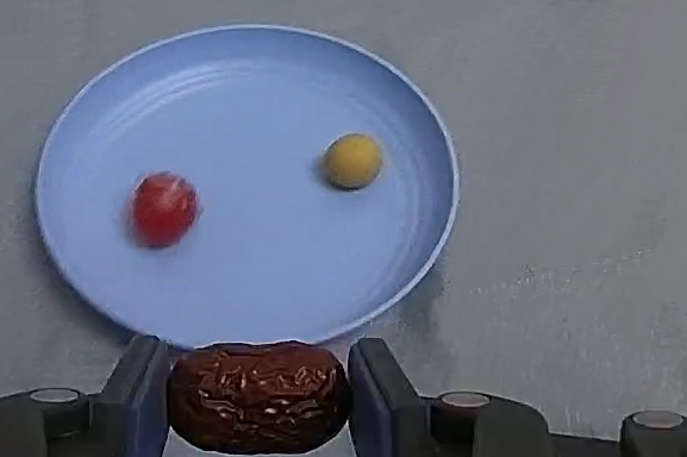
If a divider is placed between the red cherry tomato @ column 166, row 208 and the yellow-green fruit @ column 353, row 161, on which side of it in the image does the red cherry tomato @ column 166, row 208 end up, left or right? Left.
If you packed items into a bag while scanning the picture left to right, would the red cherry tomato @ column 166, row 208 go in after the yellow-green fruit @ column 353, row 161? No.
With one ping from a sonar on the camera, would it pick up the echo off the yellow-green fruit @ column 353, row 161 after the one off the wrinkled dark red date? Yes.
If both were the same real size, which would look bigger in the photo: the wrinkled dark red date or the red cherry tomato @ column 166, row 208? The wrinkled dark red date.
